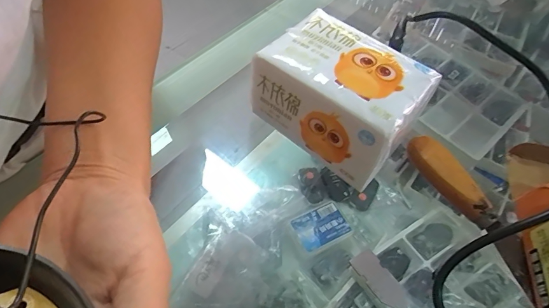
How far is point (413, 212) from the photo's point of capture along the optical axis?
2.034 ft

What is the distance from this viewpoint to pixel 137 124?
0.675 feet

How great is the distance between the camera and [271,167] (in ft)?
2.20

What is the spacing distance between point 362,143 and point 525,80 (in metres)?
0.68

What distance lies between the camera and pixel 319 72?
26.2cm

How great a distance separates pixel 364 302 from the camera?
1.665 ft

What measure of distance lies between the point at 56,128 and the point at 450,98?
0.59 metres

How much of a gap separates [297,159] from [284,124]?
0.37 m

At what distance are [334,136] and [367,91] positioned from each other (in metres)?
0.04

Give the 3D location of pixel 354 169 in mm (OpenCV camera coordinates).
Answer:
(58, 11, 278)

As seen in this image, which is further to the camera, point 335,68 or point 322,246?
point 322,246

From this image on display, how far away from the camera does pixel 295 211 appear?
588 millimetres

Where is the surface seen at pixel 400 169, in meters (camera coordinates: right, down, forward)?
(0.213, 0.026, 0.642)

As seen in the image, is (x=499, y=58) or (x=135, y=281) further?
(x=499, y=58)

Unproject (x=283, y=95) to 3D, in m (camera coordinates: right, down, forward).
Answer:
(0.006, -0.045, 0.277)

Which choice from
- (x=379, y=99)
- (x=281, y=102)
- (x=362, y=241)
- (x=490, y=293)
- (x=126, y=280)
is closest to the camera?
(x=126, y=280)

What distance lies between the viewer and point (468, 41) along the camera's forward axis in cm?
67.6

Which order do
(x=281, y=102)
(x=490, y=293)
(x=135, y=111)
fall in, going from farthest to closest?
(x=490, y=293) → (x=281, y=102) → (x=135, y=111)

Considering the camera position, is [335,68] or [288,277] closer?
[335,68]

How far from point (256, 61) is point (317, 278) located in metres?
0.38

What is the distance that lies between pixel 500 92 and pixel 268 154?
402 mm

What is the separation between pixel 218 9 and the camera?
7.250 feet

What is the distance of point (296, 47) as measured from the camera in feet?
0.90
